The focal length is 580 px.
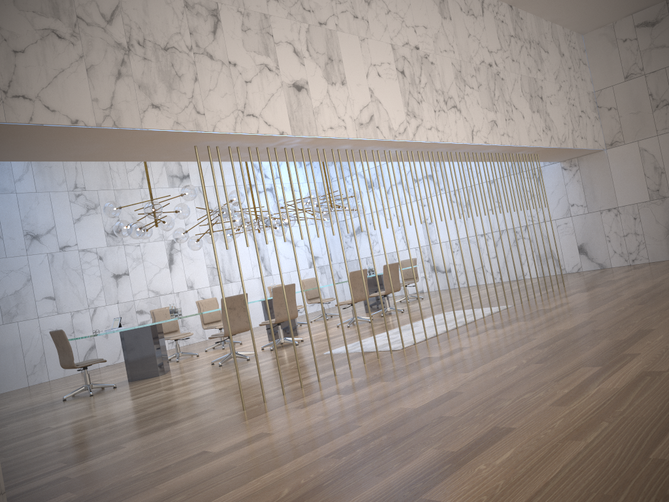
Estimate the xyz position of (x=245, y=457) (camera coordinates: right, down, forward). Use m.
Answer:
(-0.58, 1.35, 3.79)

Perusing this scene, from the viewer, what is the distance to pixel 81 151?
4.97 meters

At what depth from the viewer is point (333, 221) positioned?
39.2 feet

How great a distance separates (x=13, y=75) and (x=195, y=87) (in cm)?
148

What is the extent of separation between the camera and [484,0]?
933 cm

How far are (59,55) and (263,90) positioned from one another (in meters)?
1.92

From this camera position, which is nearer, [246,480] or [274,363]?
[246,480]

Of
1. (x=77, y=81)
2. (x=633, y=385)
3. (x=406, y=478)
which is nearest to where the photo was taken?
(x=406, y=478)

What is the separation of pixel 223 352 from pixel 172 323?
1.27 m

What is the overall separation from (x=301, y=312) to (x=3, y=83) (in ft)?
41.4

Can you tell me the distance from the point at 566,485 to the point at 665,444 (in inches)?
24.1

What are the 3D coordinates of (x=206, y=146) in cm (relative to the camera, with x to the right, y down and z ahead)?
(-124, -101, 560)

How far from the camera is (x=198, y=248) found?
10.7 m

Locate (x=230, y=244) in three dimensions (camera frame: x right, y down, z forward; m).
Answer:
(-2.67, -0.16, 14.84)

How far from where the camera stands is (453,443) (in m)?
3.30

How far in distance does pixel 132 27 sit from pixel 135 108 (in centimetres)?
69

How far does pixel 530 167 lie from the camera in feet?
44.2

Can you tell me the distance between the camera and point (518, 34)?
10051 mm

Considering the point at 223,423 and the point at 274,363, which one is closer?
the point at 223,423

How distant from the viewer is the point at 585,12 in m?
11.0

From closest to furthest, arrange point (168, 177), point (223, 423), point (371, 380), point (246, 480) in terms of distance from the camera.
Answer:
point (246, 480)
point (223, 423)
point (371, 380)
point (168, 177)

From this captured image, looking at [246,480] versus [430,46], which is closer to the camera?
[246,480]

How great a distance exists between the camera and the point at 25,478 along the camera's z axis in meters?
4.35
